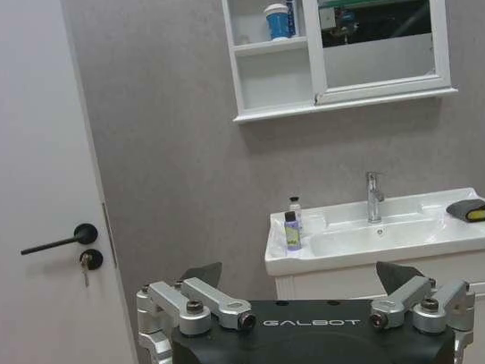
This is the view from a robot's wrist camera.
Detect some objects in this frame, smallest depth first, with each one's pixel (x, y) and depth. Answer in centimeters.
1. black door handle: [84, 233], 80.8 cm
2. key: [86, 258], 81.1 cm
3. purple bottle: [292, 232], 110.8 cm
4. blue paper cup: [276, 14], 121.9 cm
5. white bottle with black cap: [294, 206], 122.2 cm
6. silver faucet: [375, 196], 129.7 cm

